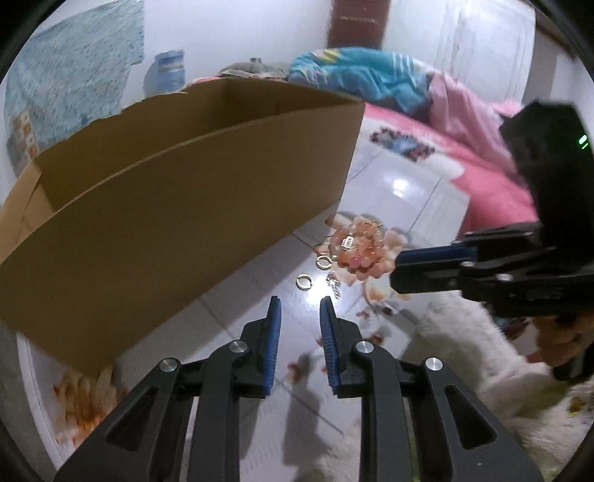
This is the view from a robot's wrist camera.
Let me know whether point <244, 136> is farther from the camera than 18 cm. no
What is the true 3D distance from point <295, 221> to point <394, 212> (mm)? About 121 mm, straight-line.
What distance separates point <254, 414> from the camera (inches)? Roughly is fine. The camera is 4 in from point <254, 414>.
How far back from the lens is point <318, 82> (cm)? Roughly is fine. 59 cm.
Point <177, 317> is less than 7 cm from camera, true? no
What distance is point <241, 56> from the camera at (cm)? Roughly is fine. It's about 158 cm away.
